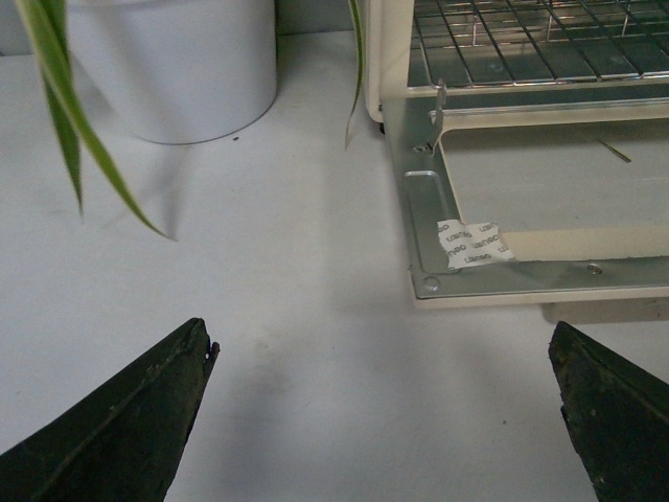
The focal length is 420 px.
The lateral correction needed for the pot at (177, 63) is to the left.
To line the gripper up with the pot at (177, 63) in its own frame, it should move 0.112 m left and 0.044 m up.
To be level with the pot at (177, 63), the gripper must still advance 0.224 m.
